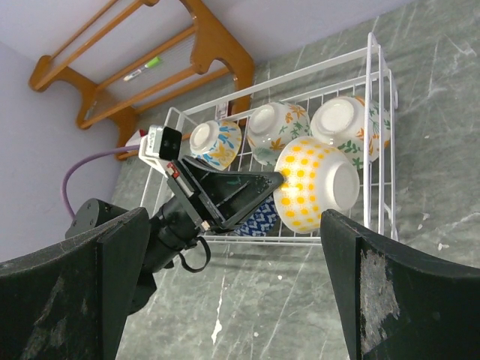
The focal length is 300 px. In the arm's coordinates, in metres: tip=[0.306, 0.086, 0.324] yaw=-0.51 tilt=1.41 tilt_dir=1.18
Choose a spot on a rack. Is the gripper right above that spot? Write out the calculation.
Rack: at (379, 90)
Spot straight below the gripper: (392, 284)
Offset right in the picture ≈ 0.057 m, ignoring height (the point only appears left of the landing spot because of the viewpoint)
Offset up in the picture ≈ 0.214 m
Picture right, in the arm's axes = (cos(yaw), sin(yaw)) = (cos(-0.51), sin(-0.51)) = (0.873, -0.488)
Picture up, in the arm's axes = (-sin(yaw), cos(yaw)) = (0.488, 0.873)
Move = offset right · picture right + offset up · picture up = 0.057 · (0.873, -0.488) + 0.214 · (0.488, 0.873) = (0.154, 0.159) m
Target = tip + move = (0.306, 0.086) + (0.154, 0.159) = (0.460, 0.245) m
Length of the move = √(0.154² + 0.159²) = 0.221 m
Lined up (within 0.02 m)? 0.221 ≥ 0.02, so no
